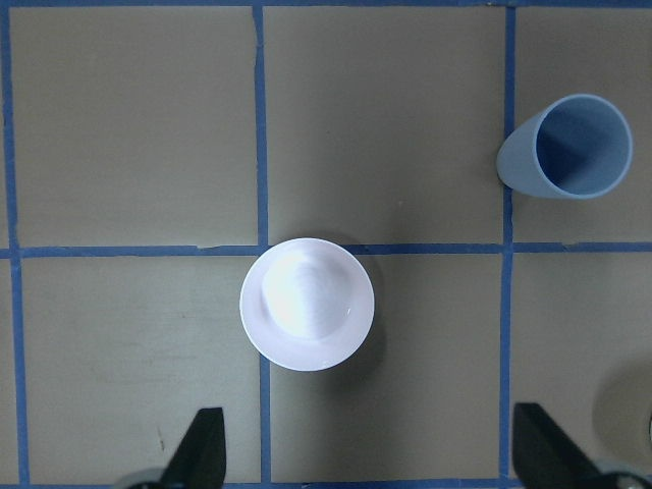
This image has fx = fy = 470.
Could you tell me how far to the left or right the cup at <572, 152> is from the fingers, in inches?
right 8.0 inches
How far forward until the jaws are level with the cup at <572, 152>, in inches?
11.0 inches
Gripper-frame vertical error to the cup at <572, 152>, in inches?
up 4.4 inches
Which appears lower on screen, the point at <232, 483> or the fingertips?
the point at <232, 483>
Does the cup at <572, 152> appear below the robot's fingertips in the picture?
no
